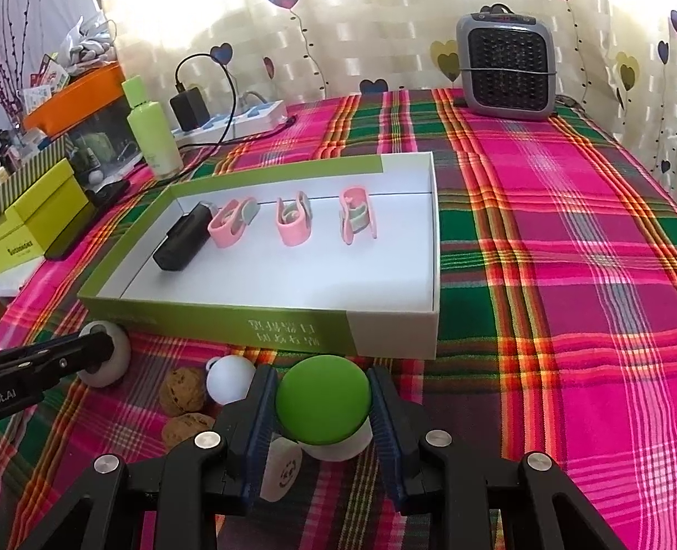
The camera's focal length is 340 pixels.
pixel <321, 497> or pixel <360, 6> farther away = Pixel <360, 6>
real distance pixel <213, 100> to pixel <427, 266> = 59.2cm
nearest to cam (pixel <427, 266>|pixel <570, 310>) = Pixel <570, 310>
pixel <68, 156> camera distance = 44.1cm
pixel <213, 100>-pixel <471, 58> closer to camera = Pixel <471, 58>
